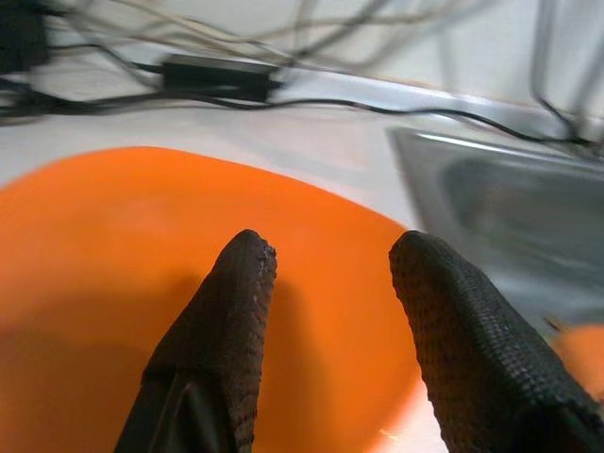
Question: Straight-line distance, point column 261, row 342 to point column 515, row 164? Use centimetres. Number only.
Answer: 44.1

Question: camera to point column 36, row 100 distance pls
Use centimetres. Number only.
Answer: 33.4

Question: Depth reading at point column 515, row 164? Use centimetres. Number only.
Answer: 42.7

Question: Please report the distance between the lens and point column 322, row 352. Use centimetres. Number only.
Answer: 14.5

